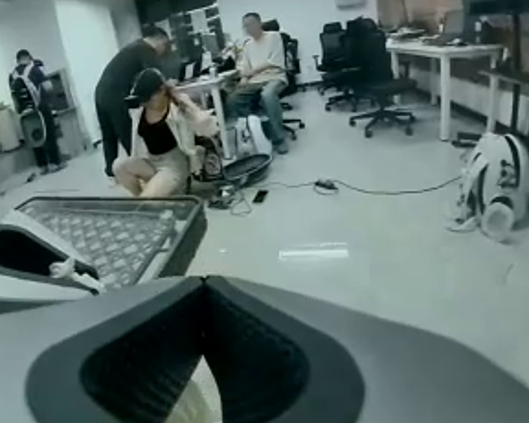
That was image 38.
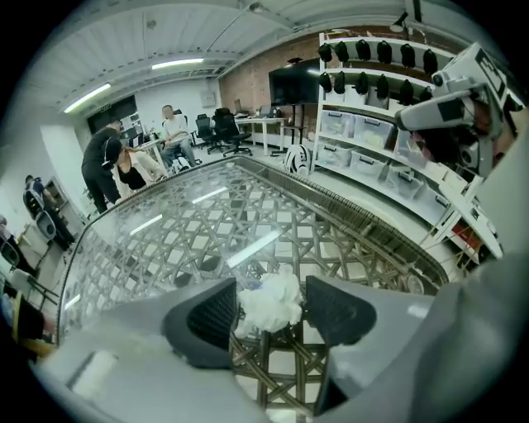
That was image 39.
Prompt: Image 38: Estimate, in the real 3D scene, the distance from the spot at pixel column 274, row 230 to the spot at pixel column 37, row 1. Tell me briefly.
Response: About 444cm.

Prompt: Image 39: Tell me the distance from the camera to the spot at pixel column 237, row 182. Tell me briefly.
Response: Approximately 30cm.

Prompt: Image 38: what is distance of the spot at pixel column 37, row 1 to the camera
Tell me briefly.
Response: 231cm.

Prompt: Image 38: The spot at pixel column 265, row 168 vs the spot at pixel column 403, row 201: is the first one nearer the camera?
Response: No

